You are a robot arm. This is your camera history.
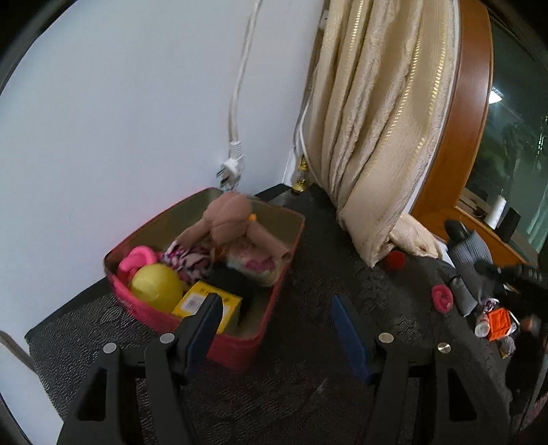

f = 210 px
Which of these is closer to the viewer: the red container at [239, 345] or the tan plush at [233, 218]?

the red container

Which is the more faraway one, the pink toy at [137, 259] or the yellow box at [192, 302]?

the pink toy

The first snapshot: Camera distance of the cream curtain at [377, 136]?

12.7in

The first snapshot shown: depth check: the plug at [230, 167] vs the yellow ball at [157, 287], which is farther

the plug

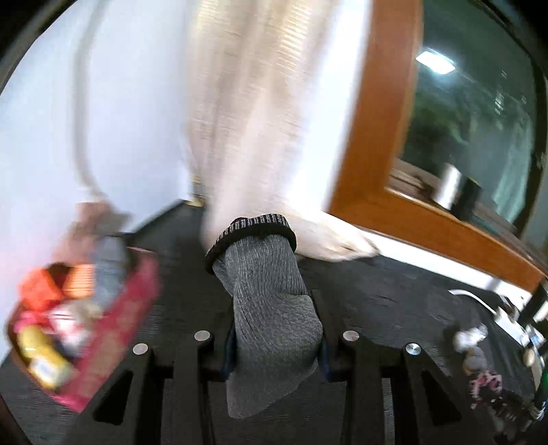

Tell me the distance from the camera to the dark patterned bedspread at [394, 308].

12.8in

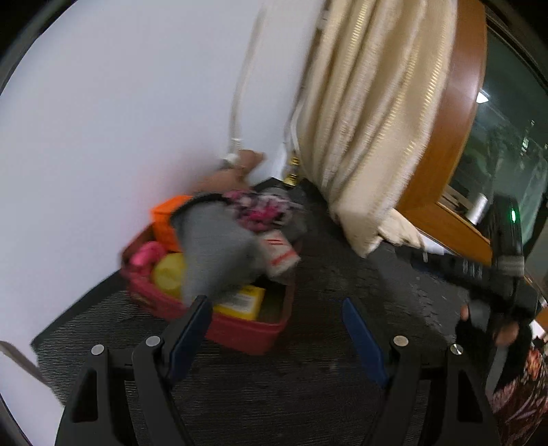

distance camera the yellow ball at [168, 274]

7.0in

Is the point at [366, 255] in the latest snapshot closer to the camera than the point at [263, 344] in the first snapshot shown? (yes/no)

no

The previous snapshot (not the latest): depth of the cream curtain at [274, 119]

8.0in

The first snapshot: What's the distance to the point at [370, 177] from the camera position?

13.1in

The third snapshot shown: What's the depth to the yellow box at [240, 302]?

6.7in

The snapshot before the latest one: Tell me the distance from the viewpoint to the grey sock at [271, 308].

3.8in

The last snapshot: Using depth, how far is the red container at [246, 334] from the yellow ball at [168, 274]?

3.6in

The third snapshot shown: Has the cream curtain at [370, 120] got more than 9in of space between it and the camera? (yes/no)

yes

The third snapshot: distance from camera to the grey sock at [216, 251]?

6.2in

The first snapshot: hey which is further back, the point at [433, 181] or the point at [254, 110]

the point at [433, 181]

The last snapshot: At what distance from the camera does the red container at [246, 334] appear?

6.5in

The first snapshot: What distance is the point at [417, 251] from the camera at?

17.9in

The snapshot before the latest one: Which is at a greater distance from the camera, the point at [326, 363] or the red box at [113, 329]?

the red box at [113, 329]

